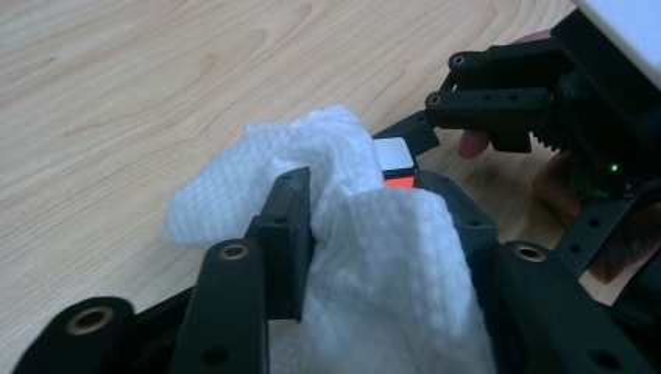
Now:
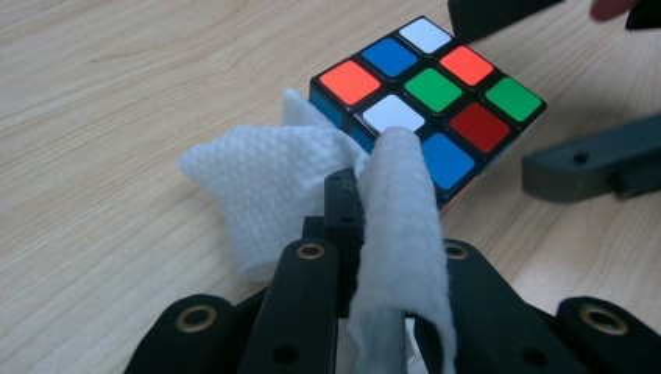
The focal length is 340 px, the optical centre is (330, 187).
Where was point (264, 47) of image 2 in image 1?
[232, 110]
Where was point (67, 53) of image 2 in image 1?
[39, 127]
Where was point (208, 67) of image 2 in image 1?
[179, 134]
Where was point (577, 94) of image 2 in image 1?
hidden
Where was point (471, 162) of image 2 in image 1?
moved
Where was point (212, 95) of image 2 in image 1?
[185, 163]
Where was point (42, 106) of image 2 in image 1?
[17, 185]
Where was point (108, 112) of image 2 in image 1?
[84, 187]
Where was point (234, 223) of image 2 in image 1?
hidden
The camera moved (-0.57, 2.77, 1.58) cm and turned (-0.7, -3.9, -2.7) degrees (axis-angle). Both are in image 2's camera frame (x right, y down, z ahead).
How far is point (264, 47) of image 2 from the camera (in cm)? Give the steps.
Same point in image 1: (232, 110)
Lens distortion: small
Corrected for the turn = (232, 110) rotated by (0.7, 3.9, 2.7) degrees = (260, 103)
Shift in y = 103 − 47 = 56 px
Pixels from centre = 103 − 187 = -84 px
Depth = (focal length × move down − pixels from centre × move ahead) ÷ shift = (340 × 2.77 − (-84) × 1.58) ÷ 56 = (941.8 − (-132.72)) ÷ 56 = 1074.52 ÷ 56 = 19.2 cm
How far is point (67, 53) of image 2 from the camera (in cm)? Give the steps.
Same point in image 1: (39, 127)
Lens distortion: small
Corrected for the turn = (39, 127) rotated by (0.7, 3.9, 2.7) degrees = (79, 114)
Shift in y = 114 − 53 = 61 px
Pixels from centre = 114 − 187 = -73 px
Depth = (focal length × move down − pixels from centre × move ahead) ÷ shift = (340 × 2.77 − (-73) × 1.58) ÷ 61 = (941.8 − (-115.34)) ÷ 61 = 1057.14 ÷ 61 = 17.3 cm
